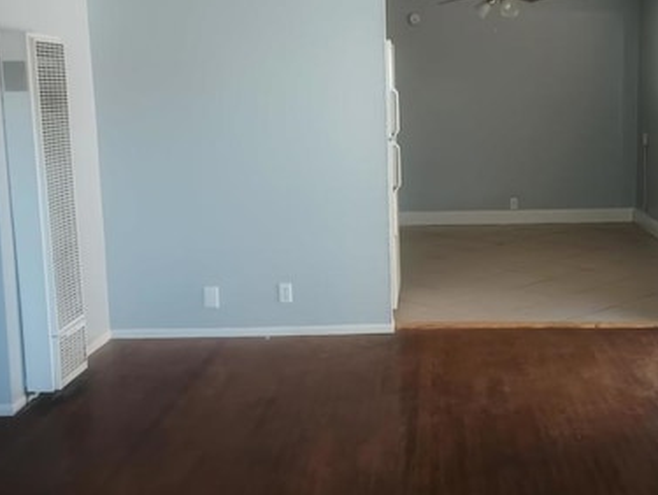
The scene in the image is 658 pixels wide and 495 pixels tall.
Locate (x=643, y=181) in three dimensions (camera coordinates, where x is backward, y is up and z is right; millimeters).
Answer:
(-8206, 646, 3089)

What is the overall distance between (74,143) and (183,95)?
646 mm

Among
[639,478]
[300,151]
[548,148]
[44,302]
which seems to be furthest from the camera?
[548,148]

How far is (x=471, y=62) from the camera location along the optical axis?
8.43 m

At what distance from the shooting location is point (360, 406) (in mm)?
3962

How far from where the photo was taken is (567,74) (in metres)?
8.30

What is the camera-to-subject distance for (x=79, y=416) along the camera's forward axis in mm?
4039

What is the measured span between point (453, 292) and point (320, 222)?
4.72 ft

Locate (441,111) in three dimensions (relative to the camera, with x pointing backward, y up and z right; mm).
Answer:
(-8554, 1370, 1130)

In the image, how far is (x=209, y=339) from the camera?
16.8ft

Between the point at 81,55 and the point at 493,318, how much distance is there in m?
2.83

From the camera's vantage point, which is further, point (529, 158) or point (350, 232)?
point (529, 158)

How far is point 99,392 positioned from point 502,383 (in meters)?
1.96

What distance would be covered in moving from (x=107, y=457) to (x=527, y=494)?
1.68 metres

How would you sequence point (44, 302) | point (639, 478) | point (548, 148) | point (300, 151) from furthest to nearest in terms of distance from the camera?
point (548, 148) → point (300, 151) → point (44, 302) → point (639, 478)

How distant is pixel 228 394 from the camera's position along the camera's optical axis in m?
4.23

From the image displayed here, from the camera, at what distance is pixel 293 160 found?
4.93 meters

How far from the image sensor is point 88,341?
496 centimetres

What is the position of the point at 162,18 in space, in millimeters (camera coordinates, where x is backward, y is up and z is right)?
(-4890, 1284, -927)

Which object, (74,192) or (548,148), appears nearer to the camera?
(74,192)

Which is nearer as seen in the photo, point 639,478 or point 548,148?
point 639,478

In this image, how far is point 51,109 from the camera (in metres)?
4.16

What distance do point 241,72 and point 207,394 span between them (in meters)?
1.80
